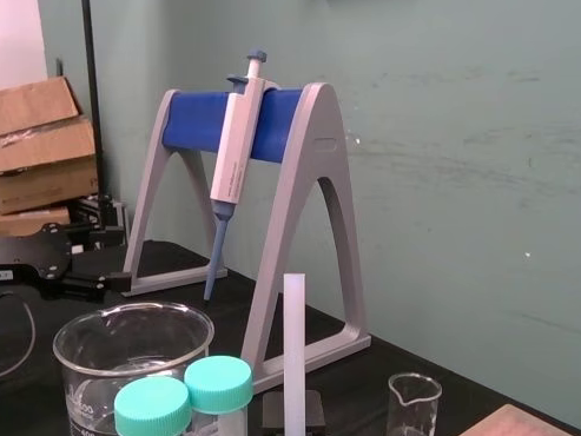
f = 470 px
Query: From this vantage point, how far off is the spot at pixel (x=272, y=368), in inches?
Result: About 17.1 inches from the camera.
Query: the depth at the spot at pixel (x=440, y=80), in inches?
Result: It's 28.3 inches away.
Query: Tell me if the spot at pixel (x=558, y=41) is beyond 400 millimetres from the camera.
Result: Yes
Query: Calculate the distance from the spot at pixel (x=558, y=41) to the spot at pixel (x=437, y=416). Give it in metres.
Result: My estimate is 0.479 metres.
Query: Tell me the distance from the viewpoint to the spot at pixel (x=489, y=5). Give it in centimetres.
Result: It's about 65.1 centimetres away.
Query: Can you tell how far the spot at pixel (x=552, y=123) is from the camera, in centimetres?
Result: Maybe 61.1 centimetres.
